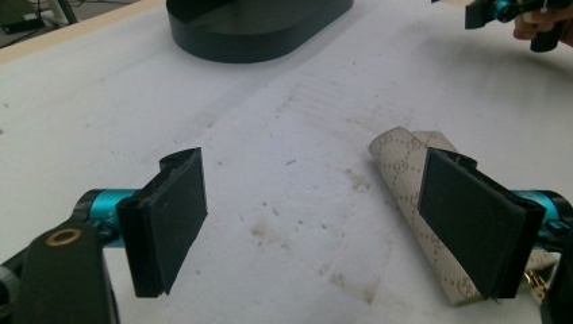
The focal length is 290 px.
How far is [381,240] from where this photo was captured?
0.172m

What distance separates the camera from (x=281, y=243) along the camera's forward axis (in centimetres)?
16.7

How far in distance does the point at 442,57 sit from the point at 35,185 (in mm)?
390

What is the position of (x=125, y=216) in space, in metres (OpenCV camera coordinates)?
(-0.038, 0.013, 0.068)

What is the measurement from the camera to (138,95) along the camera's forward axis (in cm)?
24.9

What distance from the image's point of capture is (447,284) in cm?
14.7

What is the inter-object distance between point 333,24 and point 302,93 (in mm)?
163

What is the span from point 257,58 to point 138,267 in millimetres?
257

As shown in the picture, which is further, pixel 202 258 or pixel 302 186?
pixel 302 186

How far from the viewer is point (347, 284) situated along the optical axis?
6.05 inches

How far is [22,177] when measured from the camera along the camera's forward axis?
185 mm

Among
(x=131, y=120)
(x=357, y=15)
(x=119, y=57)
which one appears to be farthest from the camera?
(x=357, y=15)

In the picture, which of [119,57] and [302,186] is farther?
[119,57]

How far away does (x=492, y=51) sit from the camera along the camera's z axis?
0.350 metres

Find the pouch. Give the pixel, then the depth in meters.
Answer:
(406, 162), 0.181 meters

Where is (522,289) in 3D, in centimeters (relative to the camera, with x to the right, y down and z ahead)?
(12.7, 6.9, 15.7)

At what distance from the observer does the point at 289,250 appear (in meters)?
0.165

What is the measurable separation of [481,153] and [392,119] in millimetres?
72
